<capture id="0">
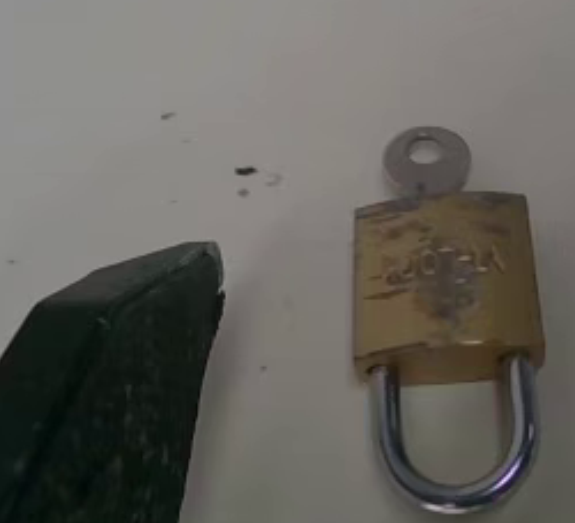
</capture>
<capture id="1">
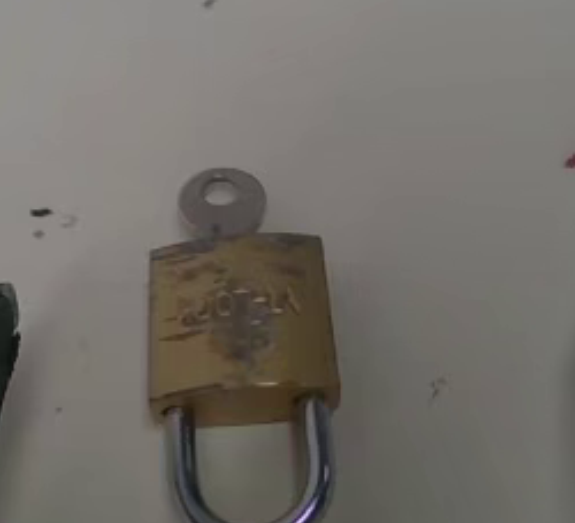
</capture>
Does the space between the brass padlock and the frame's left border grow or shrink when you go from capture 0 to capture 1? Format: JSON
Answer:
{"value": "shrink"}
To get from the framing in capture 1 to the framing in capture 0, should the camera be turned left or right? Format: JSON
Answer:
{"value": "left"}
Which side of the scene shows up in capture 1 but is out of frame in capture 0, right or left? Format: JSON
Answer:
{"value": "right"}
